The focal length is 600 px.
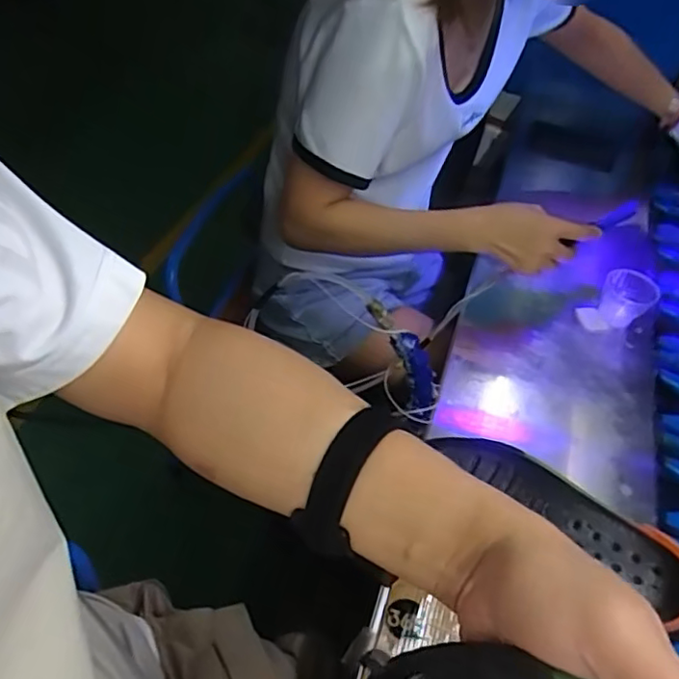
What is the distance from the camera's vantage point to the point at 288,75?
69.9cm

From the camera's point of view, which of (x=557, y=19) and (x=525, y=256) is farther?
(x=557, y=19)

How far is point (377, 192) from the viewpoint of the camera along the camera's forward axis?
0.776 m

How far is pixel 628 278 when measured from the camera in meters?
0.730

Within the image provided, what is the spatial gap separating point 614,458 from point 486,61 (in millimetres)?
469

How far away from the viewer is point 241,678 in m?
0.549

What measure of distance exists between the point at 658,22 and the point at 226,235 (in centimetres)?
131.8

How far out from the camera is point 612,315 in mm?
736

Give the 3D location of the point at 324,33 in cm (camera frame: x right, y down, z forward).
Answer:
(-1.6, -30.4, 61.7)

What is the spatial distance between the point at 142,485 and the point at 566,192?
3.086 feet

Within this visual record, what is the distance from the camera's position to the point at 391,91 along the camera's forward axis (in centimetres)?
62.7

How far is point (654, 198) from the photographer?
100.2 cm

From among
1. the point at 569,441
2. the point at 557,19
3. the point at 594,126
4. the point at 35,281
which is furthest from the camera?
the point at 594,126

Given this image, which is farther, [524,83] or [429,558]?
[524,83]

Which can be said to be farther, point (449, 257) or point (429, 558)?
point (449, 257)

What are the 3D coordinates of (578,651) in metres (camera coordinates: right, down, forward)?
(0.085, 0.111, 0.209)

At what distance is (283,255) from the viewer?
87.0 centimetres

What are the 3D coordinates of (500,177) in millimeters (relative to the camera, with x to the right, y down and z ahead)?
(317, -318, 1214)

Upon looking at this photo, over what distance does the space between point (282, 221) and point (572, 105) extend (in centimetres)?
58.5

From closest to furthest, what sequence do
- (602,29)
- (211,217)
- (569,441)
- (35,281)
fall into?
1. (35,281)
2. (569,441)
3. (602,29)
4. (211,217)

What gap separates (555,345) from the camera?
710 mm

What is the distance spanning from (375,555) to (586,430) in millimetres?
405

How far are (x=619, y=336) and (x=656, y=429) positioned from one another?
0.121 metres
